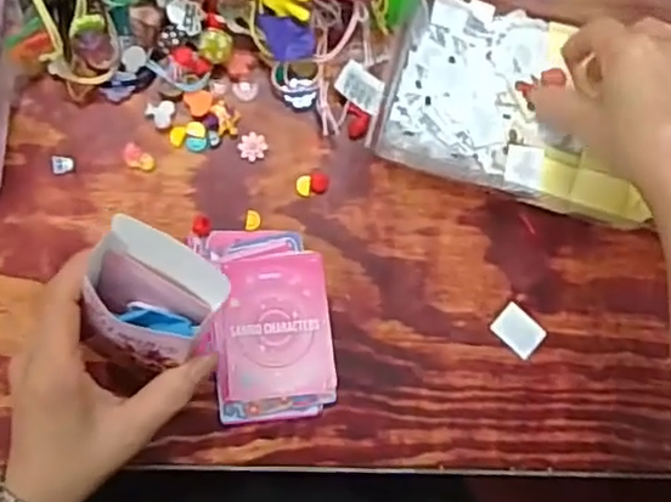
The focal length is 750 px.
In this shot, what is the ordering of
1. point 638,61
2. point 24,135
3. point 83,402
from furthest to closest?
point 24,135
point 638,61
point 83,402

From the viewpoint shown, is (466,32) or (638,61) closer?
(638,61)

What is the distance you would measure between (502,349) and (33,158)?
0.329m

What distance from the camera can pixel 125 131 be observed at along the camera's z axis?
1.587 ft

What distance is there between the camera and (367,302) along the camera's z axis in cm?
49.4

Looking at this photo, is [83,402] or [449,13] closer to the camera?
[83,402]

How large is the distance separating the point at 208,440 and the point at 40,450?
126mm

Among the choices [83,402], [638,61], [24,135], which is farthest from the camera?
[24,135]

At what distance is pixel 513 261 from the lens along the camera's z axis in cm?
51.5

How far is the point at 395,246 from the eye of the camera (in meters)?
0.498

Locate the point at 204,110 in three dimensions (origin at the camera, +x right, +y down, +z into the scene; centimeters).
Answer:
(-8.4, -9.0, 48.5)

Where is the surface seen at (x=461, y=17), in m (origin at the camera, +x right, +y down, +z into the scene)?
(0.085, -0.158, 0.522)

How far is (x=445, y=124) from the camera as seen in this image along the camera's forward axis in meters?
0.500

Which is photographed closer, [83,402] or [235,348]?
[83,402]

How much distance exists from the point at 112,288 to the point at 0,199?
13.0cm

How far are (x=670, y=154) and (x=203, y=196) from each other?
0.273 metres

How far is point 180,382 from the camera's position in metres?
0.387

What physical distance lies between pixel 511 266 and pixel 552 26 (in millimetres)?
168

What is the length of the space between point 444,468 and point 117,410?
22.6 cm

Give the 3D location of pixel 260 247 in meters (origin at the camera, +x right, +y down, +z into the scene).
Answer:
(-0.048, -0.002, 0.481)

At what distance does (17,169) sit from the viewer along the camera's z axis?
47.2cm

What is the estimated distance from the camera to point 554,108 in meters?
0.507

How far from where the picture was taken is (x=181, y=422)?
1.546 ft
